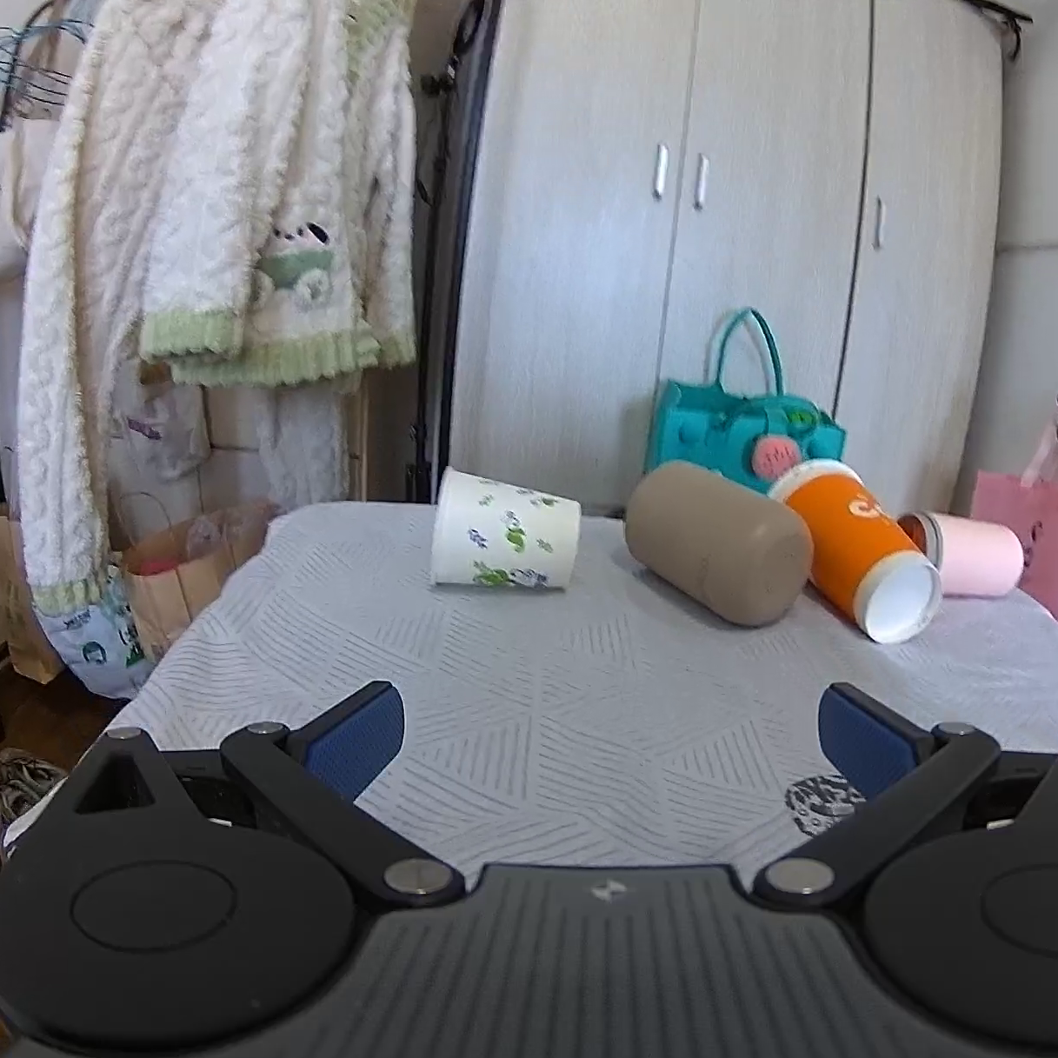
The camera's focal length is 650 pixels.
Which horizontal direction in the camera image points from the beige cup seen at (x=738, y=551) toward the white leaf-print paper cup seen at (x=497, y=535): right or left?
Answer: left
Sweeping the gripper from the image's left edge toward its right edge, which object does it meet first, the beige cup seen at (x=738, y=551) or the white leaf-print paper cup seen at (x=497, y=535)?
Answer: the white leaf-print paper cup
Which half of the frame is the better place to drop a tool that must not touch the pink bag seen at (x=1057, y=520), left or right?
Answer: left
